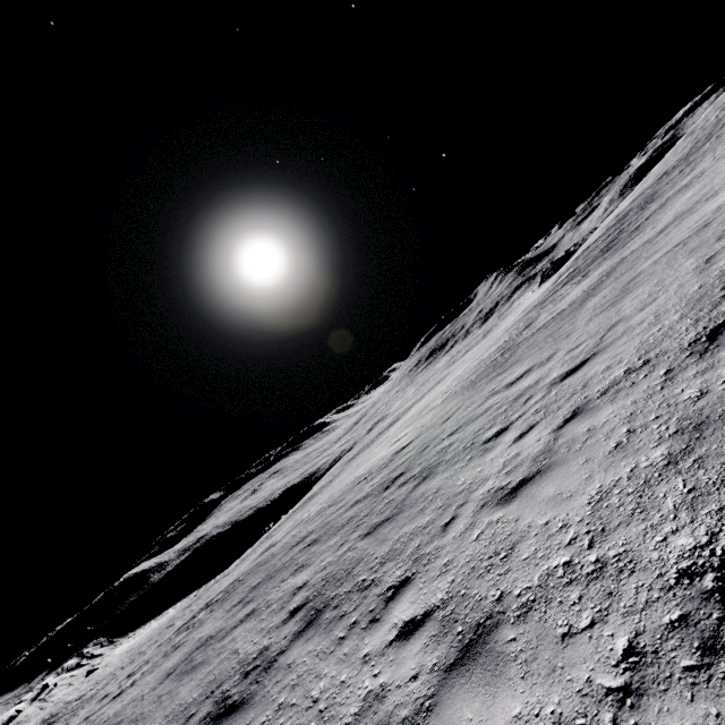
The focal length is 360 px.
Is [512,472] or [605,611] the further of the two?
[512,472]

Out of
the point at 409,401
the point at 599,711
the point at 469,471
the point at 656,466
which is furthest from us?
the point at 409,401

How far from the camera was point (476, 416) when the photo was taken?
10.9 meters

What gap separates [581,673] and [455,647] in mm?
1377

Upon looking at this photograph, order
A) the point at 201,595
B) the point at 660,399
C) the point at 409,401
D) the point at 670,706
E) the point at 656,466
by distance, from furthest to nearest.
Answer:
1. the point at 409,401
2. the point at 201,595
3. the point at 660,399
4. the point at 656,466
5. the point at 670,706

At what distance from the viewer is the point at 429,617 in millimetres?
4250

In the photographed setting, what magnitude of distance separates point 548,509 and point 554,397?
3837 millimetres

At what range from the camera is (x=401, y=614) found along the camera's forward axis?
475 centimetres

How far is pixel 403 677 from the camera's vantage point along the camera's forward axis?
371 centimetres

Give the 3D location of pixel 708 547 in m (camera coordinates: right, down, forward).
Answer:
(2.47, 1.32, 2.59)

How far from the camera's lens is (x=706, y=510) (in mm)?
2854

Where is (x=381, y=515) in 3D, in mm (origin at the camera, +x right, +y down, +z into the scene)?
(464, 3808, 8992)

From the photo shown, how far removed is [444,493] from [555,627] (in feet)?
14.7

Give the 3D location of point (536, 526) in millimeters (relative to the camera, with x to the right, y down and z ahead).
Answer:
(2044, 1924, 4262)

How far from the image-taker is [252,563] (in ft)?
56.2

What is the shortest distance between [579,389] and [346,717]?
6252mm

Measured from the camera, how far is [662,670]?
2.18 meters

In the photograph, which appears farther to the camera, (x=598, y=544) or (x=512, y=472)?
(x=512, y=472)

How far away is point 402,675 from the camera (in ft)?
12.3

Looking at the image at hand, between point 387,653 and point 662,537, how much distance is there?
3206mm

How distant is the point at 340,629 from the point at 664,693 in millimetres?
4606

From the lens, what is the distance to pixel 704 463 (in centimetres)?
326

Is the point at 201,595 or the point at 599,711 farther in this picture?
the point at 201,595
